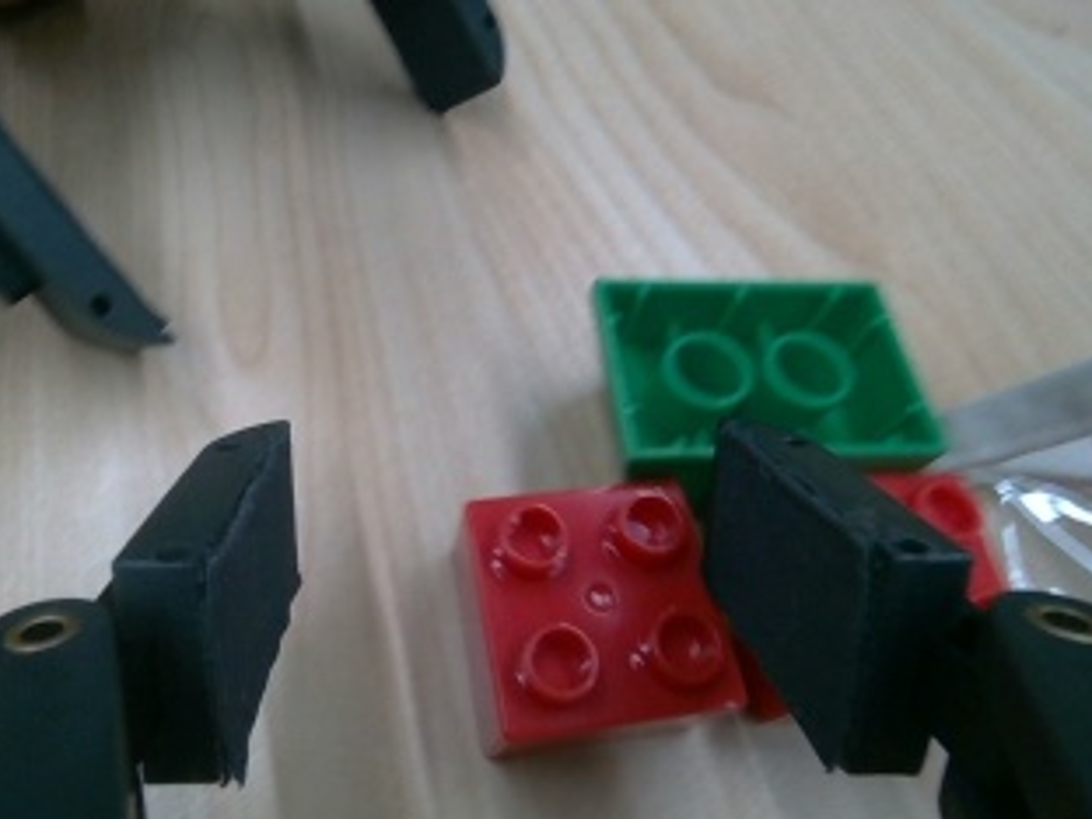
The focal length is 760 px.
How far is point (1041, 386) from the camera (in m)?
0.114
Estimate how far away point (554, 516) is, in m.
0.102
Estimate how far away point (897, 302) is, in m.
0.153
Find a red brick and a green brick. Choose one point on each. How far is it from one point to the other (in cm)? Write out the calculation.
Red brick: at (586, 614), depth: about 9.9 cm
Green brick: at (750, 376), depth: about 9.7 cm
Offset in the image plane: about 3.7 cm
Depth offset = 9.9 - 9.7 = 0.2 cm
Straight-line distance = sqrt(offset in the image plane^2 + depth offset^2) = sqrt(3.7^2 + 0.2^2) = 3.7 cm
